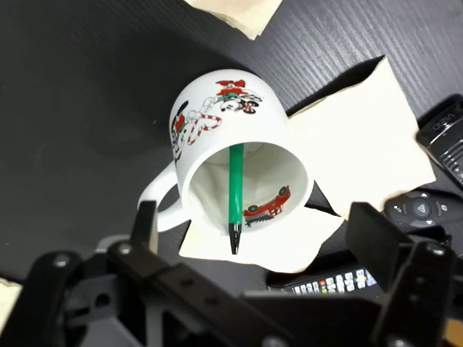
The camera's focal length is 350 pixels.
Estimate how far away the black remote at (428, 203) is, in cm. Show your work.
Physical size ≈ 3.9 cm
Edges: (428, 190), (428, 226)
Size in the image = 226 − 190 = 36 px
Distance = focal length × physical size / size in the image = 350 × 3.9 / 36 = 37.9 cm
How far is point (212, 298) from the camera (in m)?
0.086
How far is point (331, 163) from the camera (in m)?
0.356
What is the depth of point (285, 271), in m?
0.452
